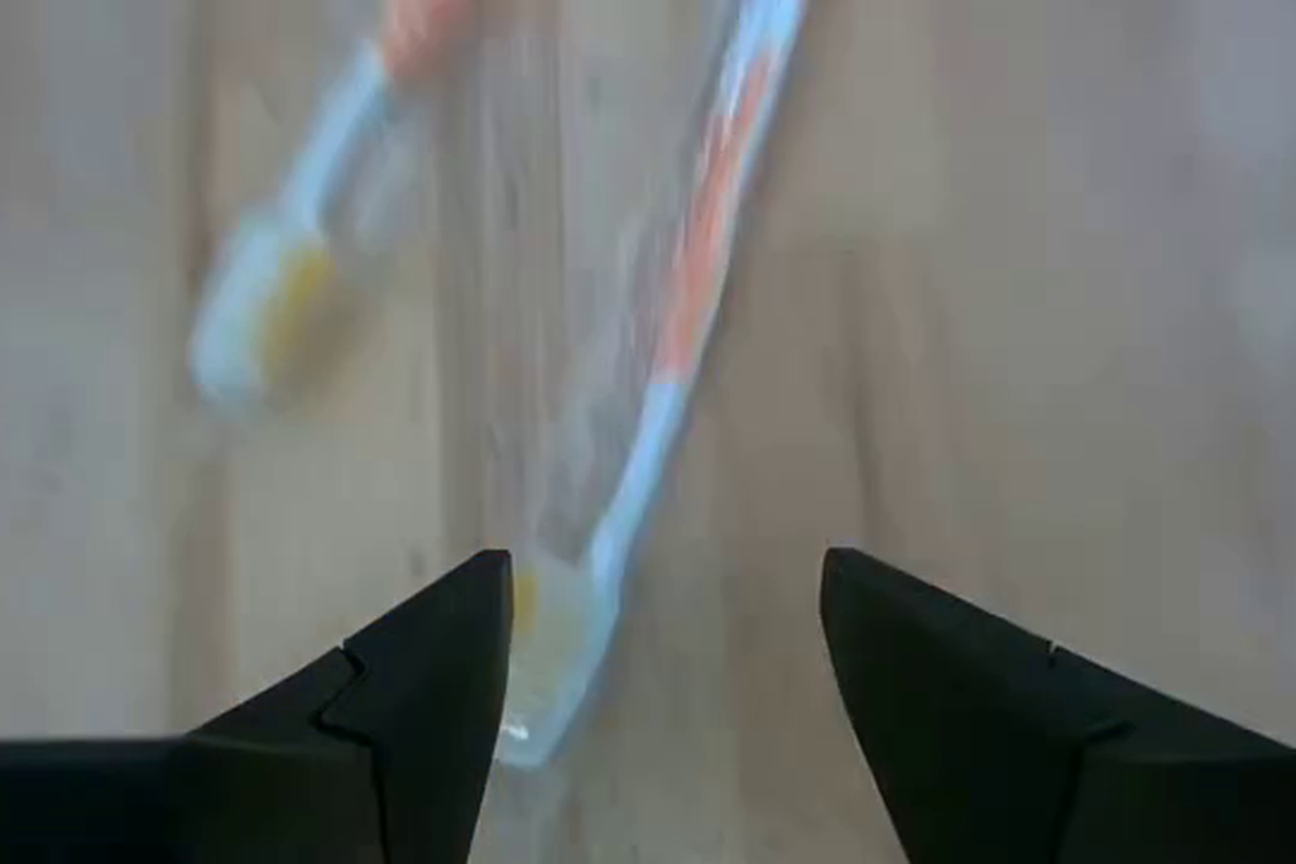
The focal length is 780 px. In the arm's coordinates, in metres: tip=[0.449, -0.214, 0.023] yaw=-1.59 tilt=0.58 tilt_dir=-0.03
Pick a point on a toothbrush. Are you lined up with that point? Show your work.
Toothbrush: pixel (274, 274)
Spot straight below the gripper: (651, 583)
Error right in the image ≈ -0.068 m
Error up in the image ≈ 0.056 m
Image right, in the arm's axes = (cos(yaw), sin(yaw)) = (cos(-1.59), sin(-1.59)) = (-0.019, -1.000)
Image up, in the arm's axes = (-sin(yaw), cos(yaw)) = (1.000, -0.019)
Move = error right · image right + error up · image up = -0.068 · (-0.019, -1.000) + 0.056 · (1.000, -0.019) = (0.057, 0.067) m
New position = tip + move = (0.449, -0.214) + (0.057, 0.067) = (0.506, -0.147) m
Length of the move = √(0.057² + 0.067²) = 0.088 m
Lined up (within 0.02 m)? 0.088 ≥ 0.02, so no
